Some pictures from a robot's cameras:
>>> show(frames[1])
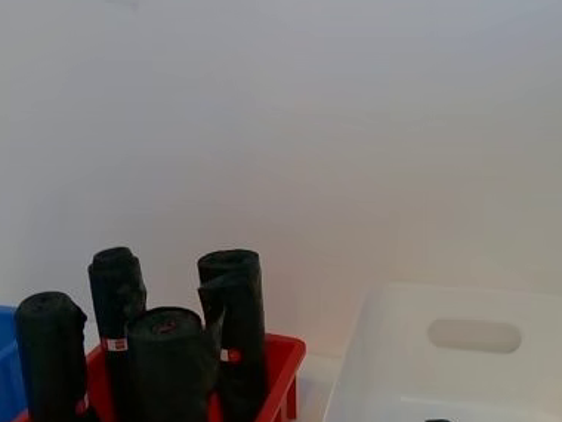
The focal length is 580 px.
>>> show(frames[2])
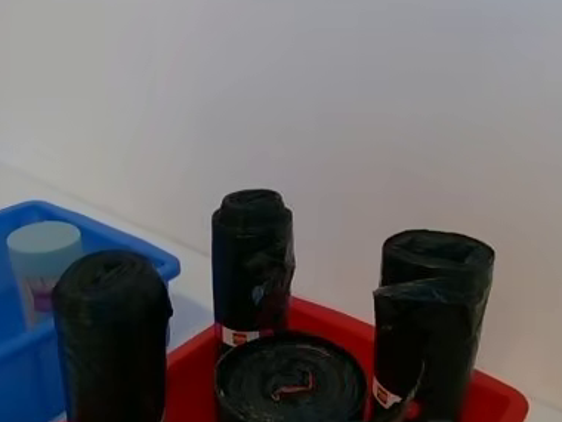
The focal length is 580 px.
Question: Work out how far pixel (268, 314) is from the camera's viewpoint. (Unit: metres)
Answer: 0.292 metres

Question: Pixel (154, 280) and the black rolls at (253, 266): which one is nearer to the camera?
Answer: pixel (154, 280)

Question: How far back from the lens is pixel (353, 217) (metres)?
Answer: 0.449 metres

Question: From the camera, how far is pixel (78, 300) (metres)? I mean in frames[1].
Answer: 0.690 metres

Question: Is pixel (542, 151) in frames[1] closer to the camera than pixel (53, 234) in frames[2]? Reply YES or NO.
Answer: NO

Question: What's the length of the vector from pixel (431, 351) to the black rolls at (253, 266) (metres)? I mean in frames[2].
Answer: 0.092 metres

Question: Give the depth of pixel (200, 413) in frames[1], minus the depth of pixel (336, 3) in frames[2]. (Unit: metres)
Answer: -0.057 metres

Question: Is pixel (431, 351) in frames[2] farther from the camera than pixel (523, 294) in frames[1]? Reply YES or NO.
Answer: NO

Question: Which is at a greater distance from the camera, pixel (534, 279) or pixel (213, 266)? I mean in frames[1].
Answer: pixel (534, 279)

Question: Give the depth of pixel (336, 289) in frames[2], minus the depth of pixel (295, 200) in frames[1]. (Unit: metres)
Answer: -0.085 metres

